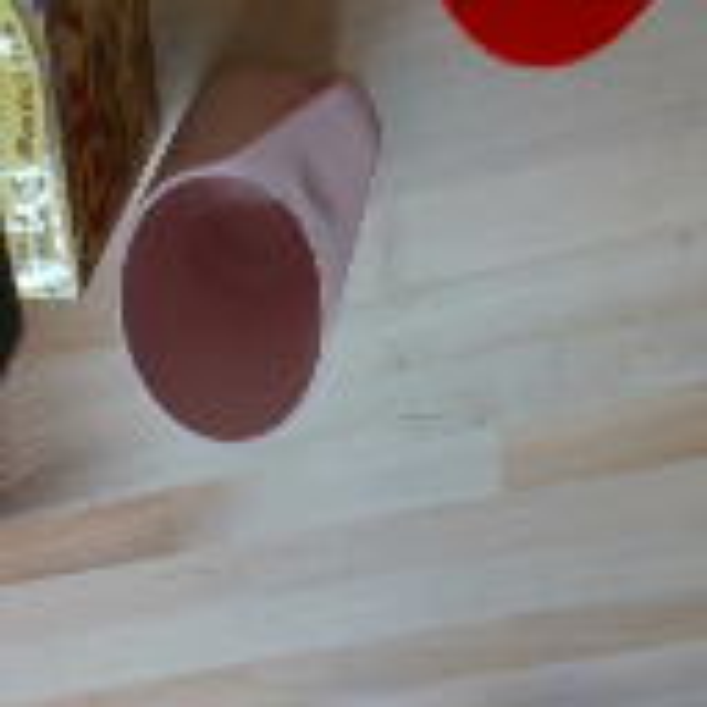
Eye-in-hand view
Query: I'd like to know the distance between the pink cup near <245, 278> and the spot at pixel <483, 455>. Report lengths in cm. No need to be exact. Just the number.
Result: 16
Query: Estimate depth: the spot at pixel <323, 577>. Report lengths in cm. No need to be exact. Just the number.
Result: 41
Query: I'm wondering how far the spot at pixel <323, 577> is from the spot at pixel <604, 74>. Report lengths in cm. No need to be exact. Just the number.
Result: 26
